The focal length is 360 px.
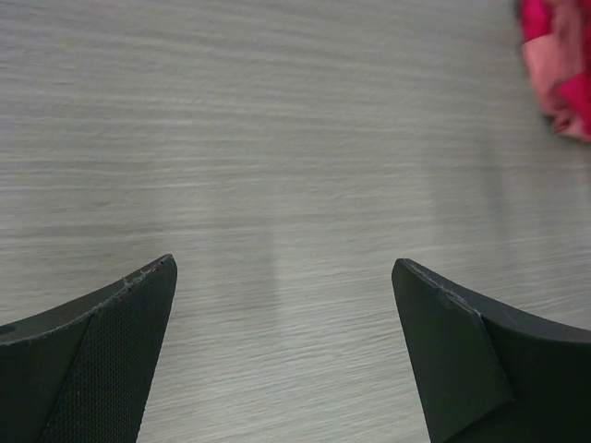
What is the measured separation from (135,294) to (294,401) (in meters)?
0.209

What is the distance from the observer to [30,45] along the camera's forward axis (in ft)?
0.830

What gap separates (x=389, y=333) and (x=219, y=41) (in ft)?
0.950

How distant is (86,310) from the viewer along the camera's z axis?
0.293 feet

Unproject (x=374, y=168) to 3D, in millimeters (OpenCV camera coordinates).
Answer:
(73, -51, 337)

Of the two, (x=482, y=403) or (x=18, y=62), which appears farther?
(x=18, y=62)

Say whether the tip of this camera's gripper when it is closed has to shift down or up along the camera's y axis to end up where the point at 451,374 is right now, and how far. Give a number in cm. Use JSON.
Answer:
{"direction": "down", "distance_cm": 2.3}

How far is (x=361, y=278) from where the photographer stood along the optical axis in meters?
0.314

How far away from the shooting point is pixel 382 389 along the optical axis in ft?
0.999

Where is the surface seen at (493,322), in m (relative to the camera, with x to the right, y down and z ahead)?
(0.044, 0.022, 0.080)

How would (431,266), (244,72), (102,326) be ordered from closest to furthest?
(102,326) → (244,72) → (431,266)

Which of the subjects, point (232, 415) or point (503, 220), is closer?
point (232, 415)

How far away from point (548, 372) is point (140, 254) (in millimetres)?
248

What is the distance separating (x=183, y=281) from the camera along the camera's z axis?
10.38 inches

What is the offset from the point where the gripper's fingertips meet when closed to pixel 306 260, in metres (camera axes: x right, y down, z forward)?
(0.011, 0.012, 0.150)

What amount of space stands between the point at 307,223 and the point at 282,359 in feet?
0.360

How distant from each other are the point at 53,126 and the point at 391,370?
323 millimetres

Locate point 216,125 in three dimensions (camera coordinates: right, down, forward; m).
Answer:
(-0.064, -0.079, 0.291)

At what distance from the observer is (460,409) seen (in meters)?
0.094

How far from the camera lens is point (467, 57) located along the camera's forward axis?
406mm

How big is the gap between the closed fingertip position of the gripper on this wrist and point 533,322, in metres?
0.089

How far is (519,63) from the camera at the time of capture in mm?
437

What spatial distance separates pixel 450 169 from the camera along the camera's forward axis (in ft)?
1.215

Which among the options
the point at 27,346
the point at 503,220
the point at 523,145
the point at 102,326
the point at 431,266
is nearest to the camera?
the point at 27,346

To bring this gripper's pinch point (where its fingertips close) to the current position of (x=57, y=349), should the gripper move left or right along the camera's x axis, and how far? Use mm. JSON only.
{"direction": "left", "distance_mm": 45}

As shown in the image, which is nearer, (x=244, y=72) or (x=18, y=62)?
(x=18, y=62)

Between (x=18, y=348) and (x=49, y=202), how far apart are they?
0.217 meters
